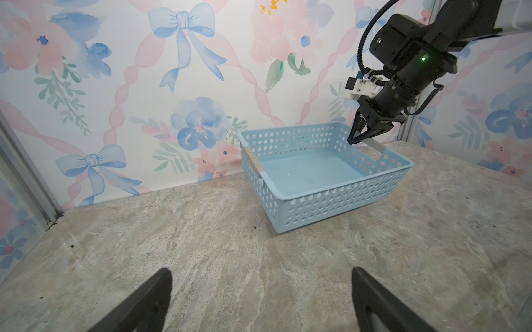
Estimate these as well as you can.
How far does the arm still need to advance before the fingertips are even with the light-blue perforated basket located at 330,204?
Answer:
8.1 inches
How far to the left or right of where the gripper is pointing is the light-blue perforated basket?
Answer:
right by 4.8 inches
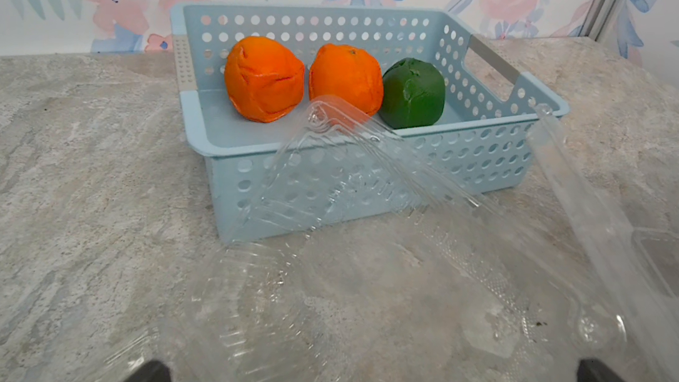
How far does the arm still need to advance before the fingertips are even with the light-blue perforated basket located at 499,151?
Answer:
9.6 inches
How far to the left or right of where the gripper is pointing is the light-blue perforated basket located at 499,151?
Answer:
right by 4.0 inches
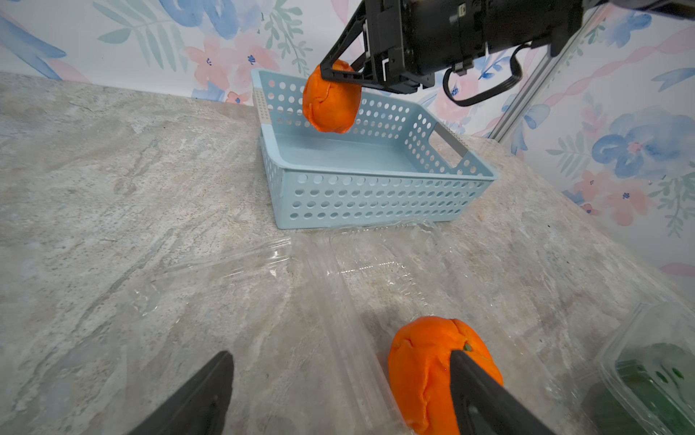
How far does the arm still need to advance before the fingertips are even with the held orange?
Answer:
9.0 inches
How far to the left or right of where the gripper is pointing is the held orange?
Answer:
left by 0.5 inches
